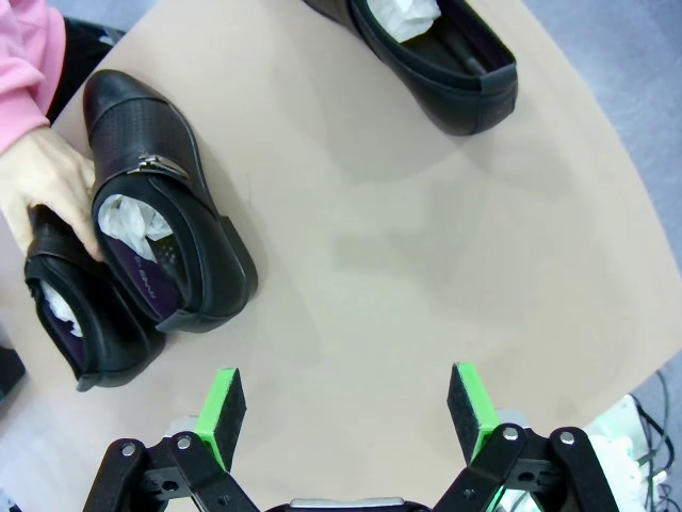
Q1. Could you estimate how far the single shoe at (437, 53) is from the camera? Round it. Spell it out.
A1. Twenty-five centimetres.

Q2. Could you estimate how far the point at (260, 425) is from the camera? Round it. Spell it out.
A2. Thirty-five centimetres.

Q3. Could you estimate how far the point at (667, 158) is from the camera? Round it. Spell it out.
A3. Ninety-nine centimetres.

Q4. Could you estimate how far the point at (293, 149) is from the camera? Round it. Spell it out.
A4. Thirty centimetres.

